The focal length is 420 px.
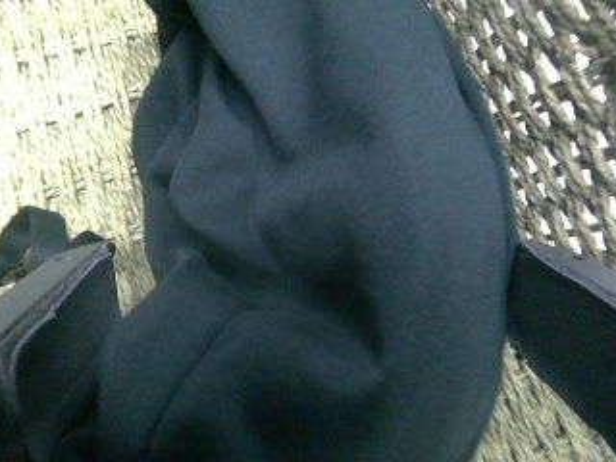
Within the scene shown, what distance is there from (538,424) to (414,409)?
0.414ft

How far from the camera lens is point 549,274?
0.080m

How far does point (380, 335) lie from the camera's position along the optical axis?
68 mm

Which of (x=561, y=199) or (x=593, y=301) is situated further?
(x=561, y=199)

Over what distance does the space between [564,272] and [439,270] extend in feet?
0.085

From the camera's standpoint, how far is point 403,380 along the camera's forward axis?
0.068 metres

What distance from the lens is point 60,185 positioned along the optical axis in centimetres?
14.1

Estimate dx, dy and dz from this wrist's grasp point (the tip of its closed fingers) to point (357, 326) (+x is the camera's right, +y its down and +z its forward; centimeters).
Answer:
(0.9, 0.8, -4.4)

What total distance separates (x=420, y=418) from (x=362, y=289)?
2.3 centimetres

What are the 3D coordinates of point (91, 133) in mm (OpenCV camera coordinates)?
(-80, -36, 147)

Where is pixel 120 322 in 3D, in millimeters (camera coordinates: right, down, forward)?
(-39, 19, 84)

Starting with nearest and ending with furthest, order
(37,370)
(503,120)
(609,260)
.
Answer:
(37,370), (609,260), (503,120)

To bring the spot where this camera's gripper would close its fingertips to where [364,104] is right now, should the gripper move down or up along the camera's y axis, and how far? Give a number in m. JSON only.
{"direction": "up", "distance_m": 0.028}

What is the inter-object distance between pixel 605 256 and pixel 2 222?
0.197 metres

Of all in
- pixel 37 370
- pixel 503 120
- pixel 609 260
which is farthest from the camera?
pixel 503 120

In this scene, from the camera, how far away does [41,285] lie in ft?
0.220

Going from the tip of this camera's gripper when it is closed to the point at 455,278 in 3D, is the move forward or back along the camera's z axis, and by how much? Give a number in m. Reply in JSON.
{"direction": "back", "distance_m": 0.044}

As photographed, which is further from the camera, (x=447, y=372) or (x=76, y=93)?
(x=76, y=93)

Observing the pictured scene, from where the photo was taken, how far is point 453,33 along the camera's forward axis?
17.3cm

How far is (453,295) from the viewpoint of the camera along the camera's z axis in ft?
0.230

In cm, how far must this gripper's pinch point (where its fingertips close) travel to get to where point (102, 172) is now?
8.5

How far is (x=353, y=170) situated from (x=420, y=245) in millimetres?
16

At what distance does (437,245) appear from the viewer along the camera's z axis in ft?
0.225

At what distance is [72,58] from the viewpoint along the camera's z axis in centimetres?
15.1

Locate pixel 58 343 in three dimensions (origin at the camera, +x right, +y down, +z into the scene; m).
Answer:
(-0.041, 0.019, 0.065)

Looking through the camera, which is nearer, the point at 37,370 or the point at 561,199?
the point at 37,370
